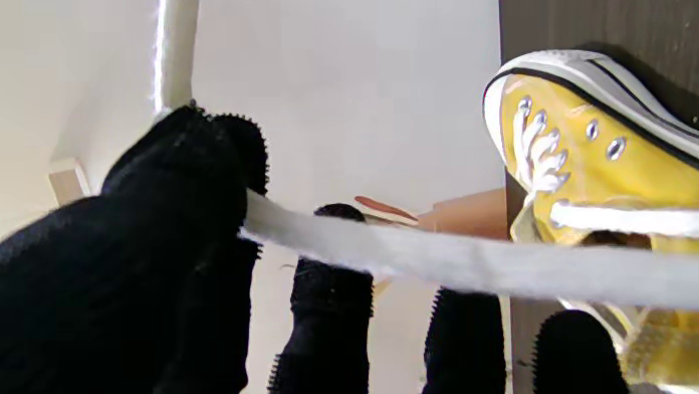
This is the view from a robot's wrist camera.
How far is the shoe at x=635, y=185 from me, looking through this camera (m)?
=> about 0.180 meters
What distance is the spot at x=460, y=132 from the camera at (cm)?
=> about 48.7 centimeters
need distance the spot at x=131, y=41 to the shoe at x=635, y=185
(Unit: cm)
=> about 35.9 centimeters
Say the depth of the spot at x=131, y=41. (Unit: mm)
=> about 404 millimeters
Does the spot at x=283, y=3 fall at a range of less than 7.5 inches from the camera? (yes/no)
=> no
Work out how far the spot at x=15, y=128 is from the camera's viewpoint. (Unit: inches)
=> about 16.2 inches
